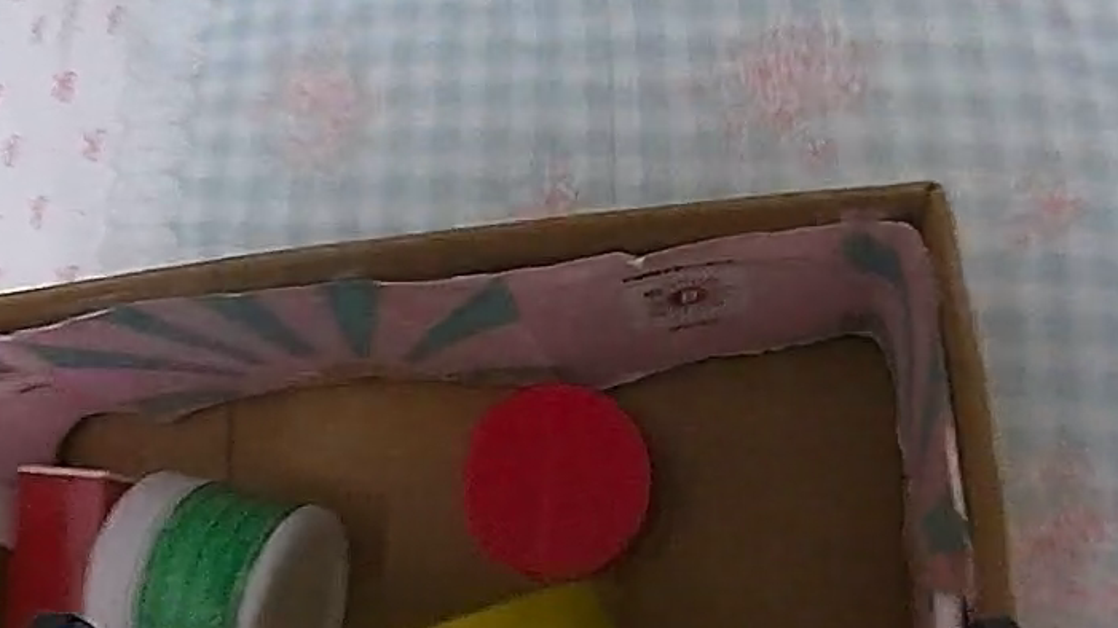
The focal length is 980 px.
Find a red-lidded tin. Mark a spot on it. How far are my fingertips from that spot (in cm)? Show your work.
Where the fingertips would meet: at (520, 615), depth ≈ 12.9 cm
Red-lidded tin: at (557, 482), depth ≈ 25.3 cm
Ahead = object depth - fingertip depth = 25.3 - 12.9 = 12.4 cm
Right of the fingertips ≈ 1.1 cm
Down from the fingertips ≈ -0.1 cm
Straight-line distance = √(ahead² + right² + down²) = √(12.4² + 1.1² + (-0.1)²) = 12.4 cm
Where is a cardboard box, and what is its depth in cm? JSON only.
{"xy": [988, 537], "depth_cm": 17.1}
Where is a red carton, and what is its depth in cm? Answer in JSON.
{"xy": [55, 553], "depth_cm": 28.4}
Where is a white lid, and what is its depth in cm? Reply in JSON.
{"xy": [307, 611], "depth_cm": 25.9}
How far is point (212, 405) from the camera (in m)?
0.318
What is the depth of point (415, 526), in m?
0.295
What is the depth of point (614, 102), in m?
0.308
